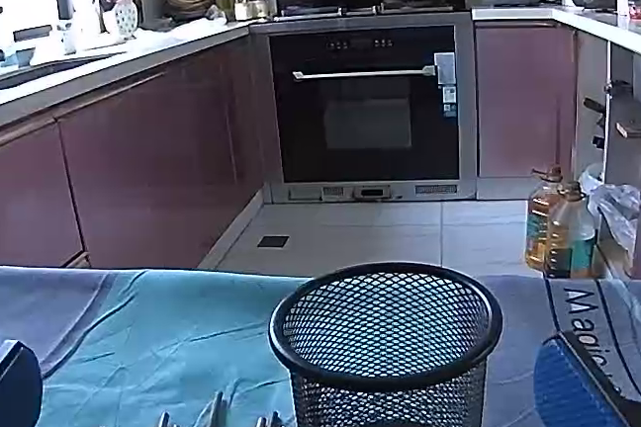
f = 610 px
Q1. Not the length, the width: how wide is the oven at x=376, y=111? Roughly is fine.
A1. I'd estimate 82 cm.

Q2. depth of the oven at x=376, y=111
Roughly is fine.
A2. Roughly 245 cm.

